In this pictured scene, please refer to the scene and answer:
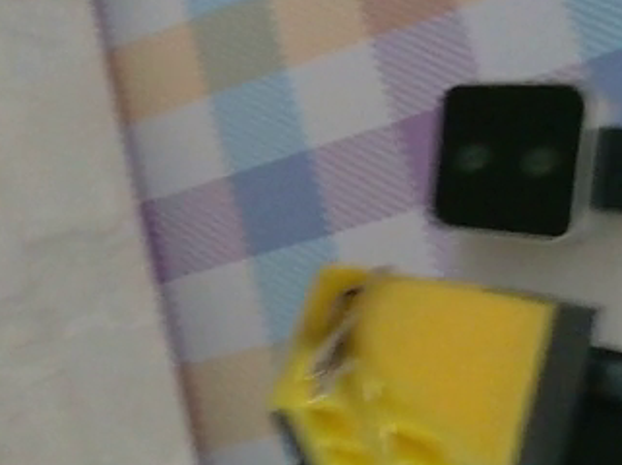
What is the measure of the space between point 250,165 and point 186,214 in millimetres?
84

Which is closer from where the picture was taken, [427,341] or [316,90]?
[427,341]

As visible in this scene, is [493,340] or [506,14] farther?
[506,14]

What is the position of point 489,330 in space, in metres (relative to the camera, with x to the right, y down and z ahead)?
(0.030, 0.017, 0.135)

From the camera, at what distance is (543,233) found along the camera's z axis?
8.15 inches

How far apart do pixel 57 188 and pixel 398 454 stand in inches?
19.21

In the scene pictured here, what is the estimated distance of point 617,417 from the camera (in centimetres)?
18.7

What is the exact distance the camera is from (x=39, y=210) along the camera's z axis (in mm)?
540

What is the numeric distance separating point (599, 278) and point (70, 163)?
0.487 meters

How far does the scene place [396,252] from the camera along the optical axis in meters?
0.742

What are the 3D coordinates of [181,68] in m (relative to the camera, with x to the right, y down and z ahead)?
(-0.139, -0.174, 0.803)

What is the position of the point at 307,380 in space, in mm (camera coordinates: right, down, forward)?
(-1, 27, 139)

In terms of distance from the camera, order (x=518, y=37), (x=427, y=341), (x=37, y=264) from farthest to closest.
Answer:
(x=518, y=37), (x=37, y=264), (x=427, y=341)

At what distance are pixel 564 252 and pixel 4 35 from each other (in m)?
0.487

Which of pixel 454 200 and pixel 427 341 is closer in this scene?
pixel 427 341

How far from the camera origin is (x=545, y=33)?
28.76 inches

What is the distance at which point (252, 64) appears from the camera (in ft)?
2.585

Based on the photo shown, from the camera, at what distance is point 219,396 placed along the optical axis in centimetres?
76.2

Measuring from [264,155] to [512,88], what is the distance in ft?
1.886

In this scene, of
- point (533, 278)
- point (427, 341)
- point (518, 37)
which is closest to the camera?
point (427, 341)

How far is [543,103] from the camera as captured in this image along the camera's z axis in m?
0.209

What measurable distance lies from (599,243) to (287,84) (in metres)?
0.595

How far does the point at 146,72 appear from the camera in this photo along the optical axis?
81.1cm
